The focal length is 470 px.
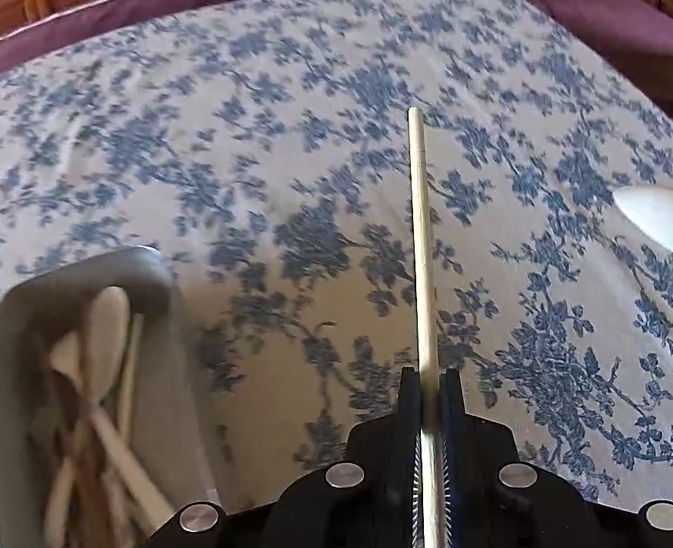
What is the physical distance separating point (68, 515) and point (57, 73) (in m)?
0.518

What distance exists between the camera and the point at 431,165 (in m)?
0.359

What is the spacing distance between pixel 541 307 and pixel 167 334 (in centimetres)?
23.4

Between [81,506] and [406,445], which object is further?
[81,506]

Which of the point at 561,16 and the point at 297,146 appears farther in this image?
the point at 561,16

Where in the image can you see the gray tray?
(11, 435)

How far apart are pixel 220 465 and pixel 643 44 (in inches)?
44.24

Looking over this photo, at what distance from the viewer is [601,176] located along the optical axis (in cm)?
35.3

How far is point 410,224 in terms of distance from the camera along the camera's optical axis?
322 mm

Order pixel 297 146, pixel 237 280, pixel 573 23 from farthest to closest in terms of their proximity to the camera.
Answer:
pixel 573 23 → pixel 297 146 → pixel 237 280

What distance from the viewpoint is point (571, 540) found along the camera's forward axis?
58 millimetres

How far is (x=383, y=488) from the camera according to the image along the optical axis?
0.080m

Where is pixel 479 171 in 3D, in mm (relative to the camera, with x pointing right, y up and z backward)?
(112, 82, -355)

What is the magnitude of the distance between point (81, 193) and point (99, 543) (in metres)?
0.265

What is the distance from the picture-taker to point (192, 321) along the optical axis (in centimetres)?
28.1

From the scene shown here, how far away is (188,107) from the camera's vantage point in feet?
1.370

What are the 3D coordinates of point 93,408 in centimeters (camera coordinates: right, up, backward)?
(-13.9, -7.3, -23.1)

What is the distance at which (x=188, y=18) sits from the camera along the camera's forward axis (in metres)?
0.551
